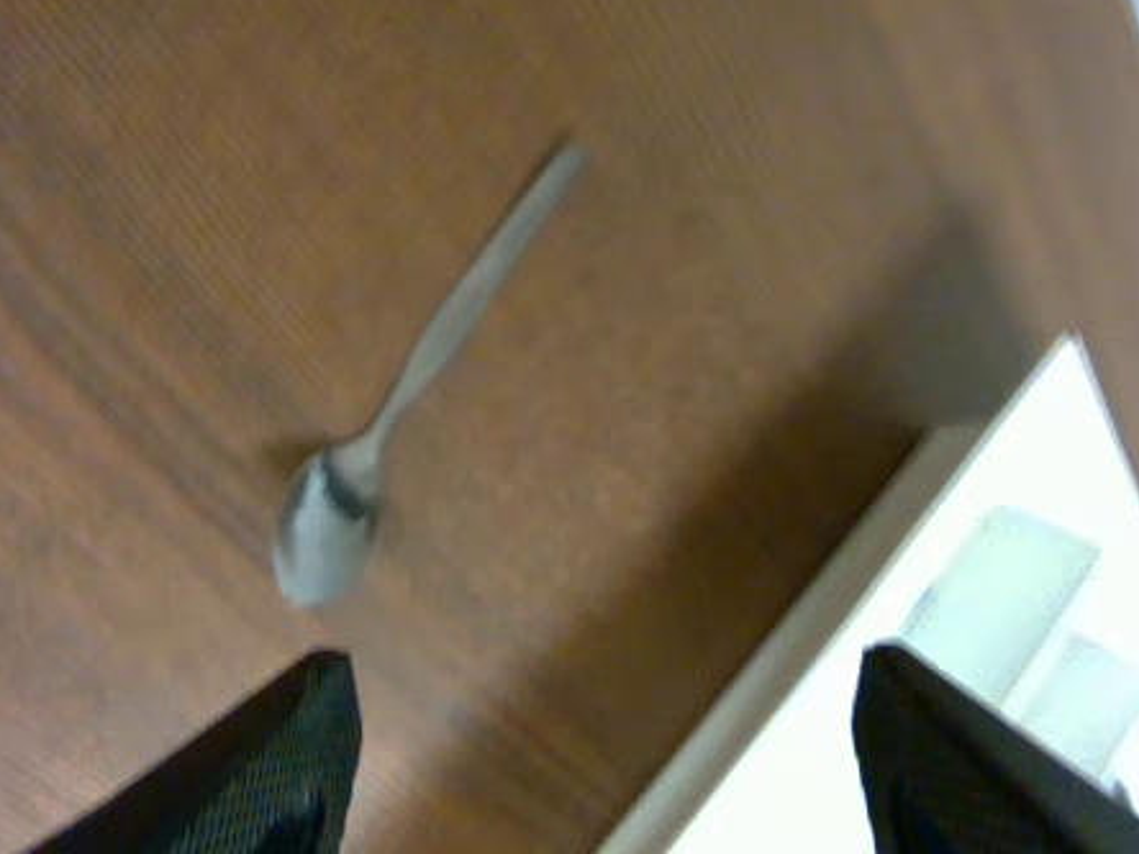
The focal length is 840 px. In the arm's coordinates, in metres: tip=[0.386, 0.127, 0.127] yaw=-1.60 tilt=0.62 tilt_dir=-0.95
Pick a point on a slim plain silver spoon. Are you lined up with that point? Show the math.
Slim plain silver spoon: pixel (329, 516)
Where the gripper would land, going straight down: (343, 478)
Gap right in the image ≈ -0.004 m
Gap up in the image ≈ -0.009 m
Image right, in the arm's axes = (cos(yaw), sin(yaw)) = (cos(-1.60), sin(-1.60)) = (-0.029, -1.000)
Image up, in the arm's axes = (-sin(yaw), cos(yaw)) = (1.000, -0.029)
Move = gap right * image right + gap up * image up = -0.004 * (-0.029, -1.000) + (-0.009) * (1.000, -0.029) = (-0.009, 0.004) m
Goal = tip + move = (0.386, 0.127) + (-0.009, 0.004) = (0.377, 0.131) m
Distance to move = sqrt((-0.009)^2 + 0.004^2) = 0.010 m
Lined up (within 0.02 m)? 0.010 < 0.02, so yes
